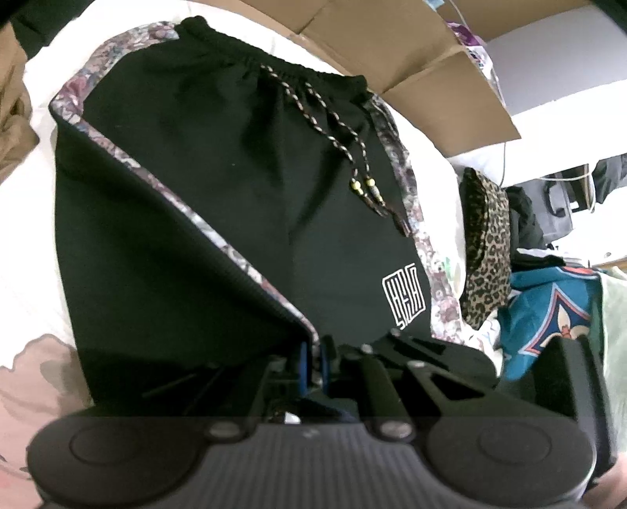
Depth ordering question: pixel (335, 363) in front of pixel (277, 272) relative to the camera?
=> Yes.
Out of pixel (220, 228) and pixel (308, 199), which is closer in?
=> Pixel (220, 228).
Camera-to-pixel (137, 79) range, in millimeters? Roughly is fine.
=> ~202 millimetres.
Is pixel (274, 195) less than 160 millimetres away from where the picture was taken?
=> No.
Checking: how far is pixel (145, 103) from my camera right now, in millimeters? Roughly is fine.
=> ~211 millimetres.
